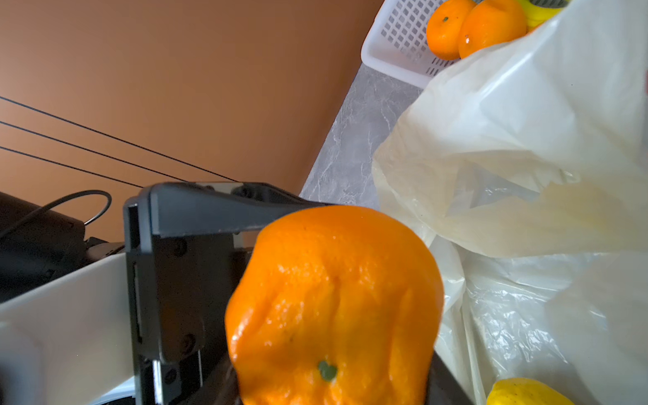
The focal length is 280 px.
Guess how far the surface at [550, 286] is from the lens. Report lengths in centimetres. 25.9cm.
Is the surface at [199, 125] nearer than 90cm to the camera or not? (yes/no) Yes.
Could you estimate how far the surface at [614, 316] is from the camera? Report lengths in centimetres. 22.3cm.
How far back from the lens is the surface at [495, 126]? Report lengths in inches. 4.5in.
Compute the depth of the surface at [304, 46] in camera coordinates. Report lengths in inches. 23.3in.
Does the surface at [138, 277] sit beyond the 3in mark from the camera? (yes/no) Yes.
